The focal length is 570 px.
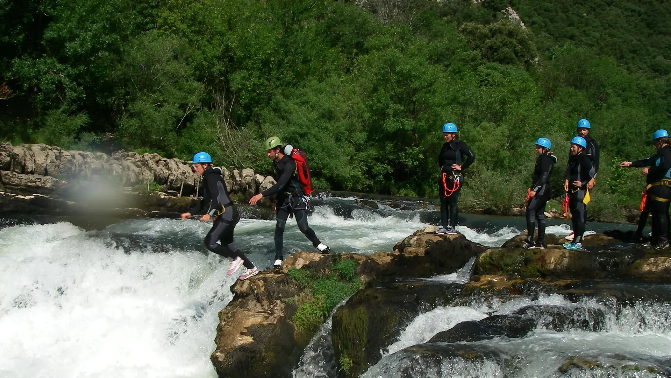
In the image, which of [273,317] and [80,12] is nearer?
[273,317]

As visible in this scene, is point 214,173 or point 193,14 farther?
point 193,14

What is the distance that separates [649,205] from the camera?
31.1 ft

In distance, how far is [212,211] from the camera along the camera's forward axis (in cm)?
826

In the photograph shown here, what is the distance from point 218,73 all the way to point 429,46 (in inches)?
460

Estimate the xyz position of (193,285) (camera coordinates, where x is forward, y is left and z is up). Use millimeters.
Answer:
(10133, 2505, -1694)

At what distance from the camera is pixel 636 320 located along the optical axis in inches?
271

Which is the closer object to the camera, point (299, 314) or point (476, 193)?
point (299, 314)

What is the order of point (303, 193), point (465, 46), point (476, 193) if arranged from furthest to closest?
point (465, 46), point (476, 193), point (303, 193)

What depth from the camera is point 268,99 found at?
31.3 m

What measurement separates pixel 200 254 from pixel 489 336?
5900 mm

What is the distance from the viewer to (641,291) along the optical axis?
7.24m

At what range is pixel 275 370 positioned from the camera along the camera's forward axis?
7.40 m

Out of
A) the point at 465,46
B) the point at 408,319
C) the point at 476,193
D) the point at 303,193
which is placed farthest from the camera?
the point at 465,46

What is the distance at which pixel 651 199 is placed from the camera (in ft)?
30.7

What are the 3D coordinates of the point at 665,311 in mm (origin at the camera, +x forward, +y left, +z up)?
(6828, -3925, -1453)

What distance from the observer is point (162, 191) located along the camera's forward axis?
19312 mm

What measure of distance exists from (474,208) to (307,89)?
40.7 feet

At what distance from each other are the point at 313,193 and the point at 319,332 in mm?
15072

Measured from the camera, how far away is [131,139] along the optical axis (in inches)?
1025

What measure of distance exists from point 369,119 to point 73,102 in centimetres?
1386

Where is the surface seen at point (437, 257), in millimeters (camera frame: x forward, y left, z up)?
(9641, -1720, -1148)

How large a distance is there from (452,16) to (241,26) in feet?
148
